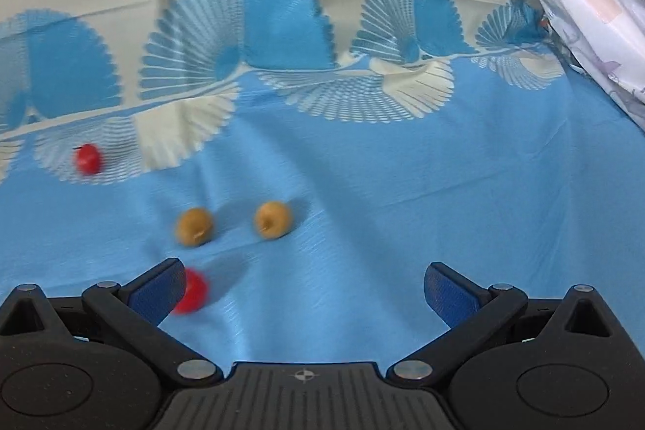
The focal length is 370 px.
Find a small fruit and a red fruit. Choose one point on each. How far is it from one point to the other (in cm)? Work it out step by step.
Small fruit: at (273, 219), depth ≈ 25.3 cm
Red fruit: at (196, 289), depth ≈ 21.2 cm
Gap in the image plane ≈ 6.0 cm
Depth gap = 25.3 - 21.2 = 4.1 cm
Total distance = sqrt(gap in the image plane^2 + depth gap^2) = sqrt(6.0^2 + 4.1^2) = 7.3 cm
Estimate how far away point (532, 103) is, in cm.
42.1
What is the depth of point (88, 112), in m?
0.40
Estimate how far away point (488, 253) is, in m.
0.24
